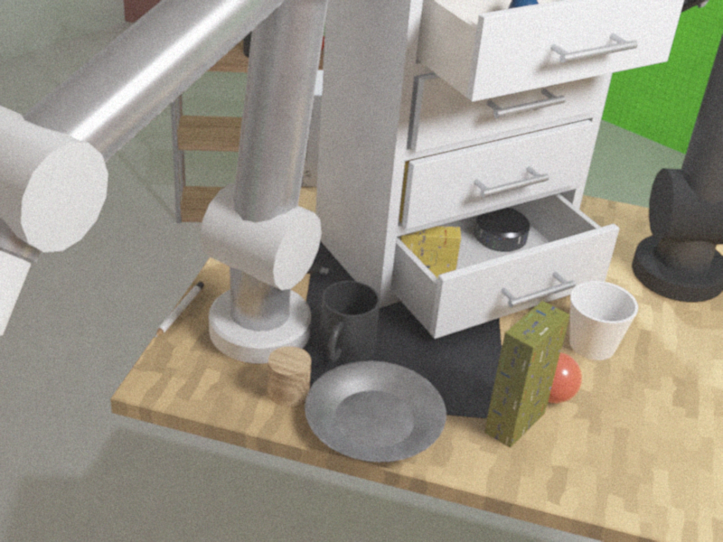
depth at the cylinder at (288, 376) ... 1.25 meters
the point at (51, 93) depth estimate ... 0.94 meters
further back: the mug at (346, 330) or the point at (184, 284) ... The point at (184, 284)
